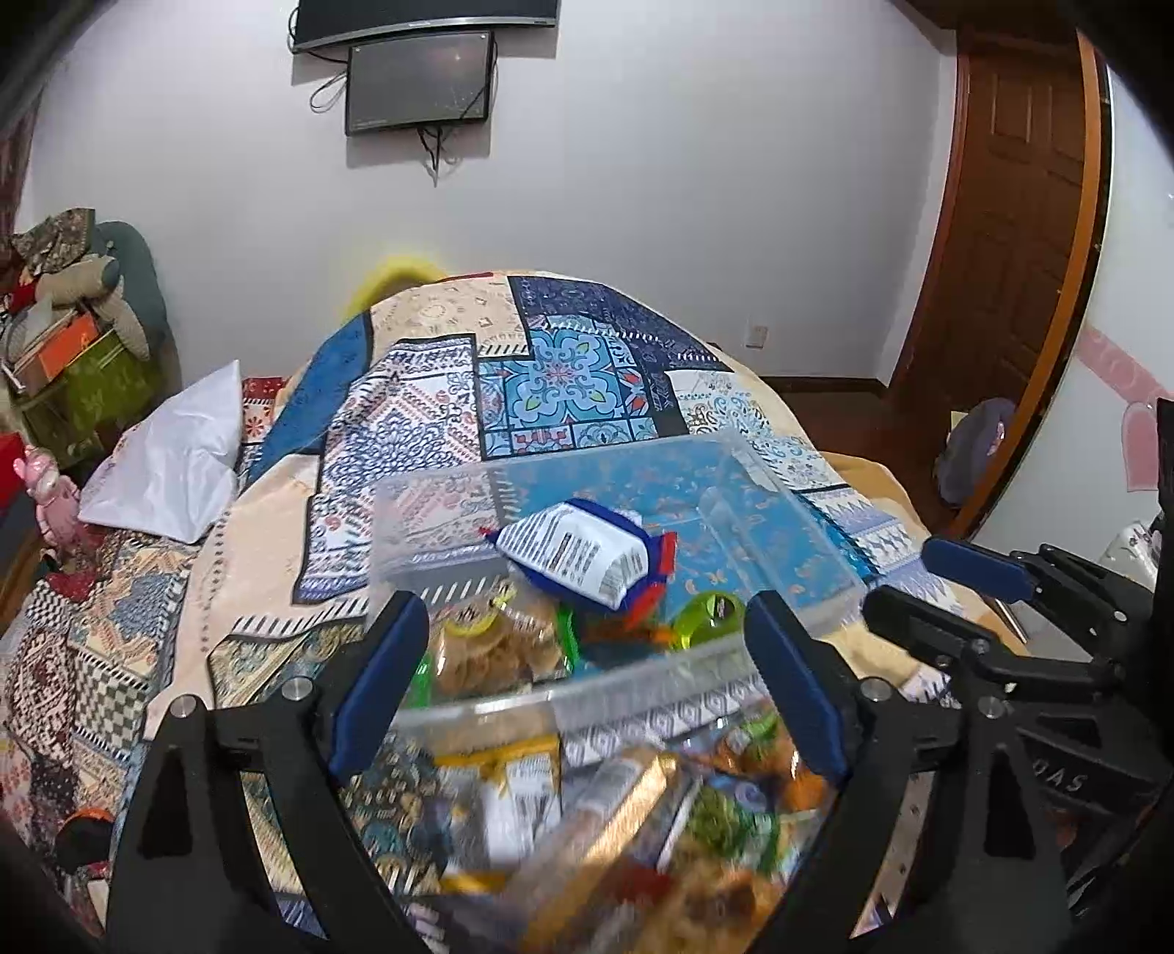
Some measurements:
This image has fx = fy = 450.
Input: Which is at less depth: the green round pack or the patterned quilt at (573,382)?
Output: The green round pack.
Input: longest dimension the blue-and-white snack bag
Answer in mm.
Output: 93mm.
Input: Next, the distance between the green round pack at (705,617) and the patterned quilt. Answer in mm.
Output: 341mm.
